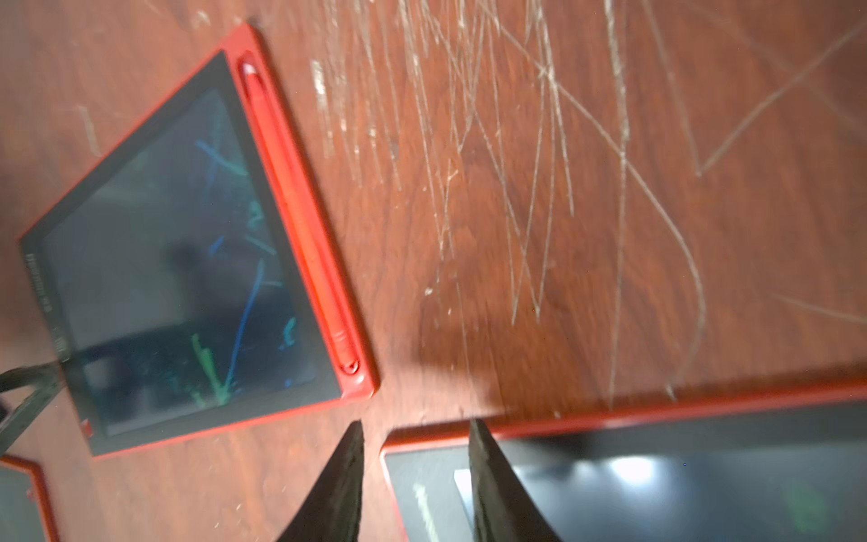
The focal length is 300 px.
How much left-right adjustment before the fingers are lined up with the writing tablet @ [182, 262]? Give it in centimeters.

Roughly 11.3 cm left for the writing tablet @ [182, 262].

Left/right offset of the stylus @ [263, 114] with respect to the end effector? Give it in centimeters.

6.2 cm left, more or less.

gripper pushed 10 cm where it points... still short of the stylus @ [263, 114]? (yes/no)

no

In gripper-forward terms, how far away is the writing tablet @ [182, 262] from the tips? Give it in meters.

0.065 m more.

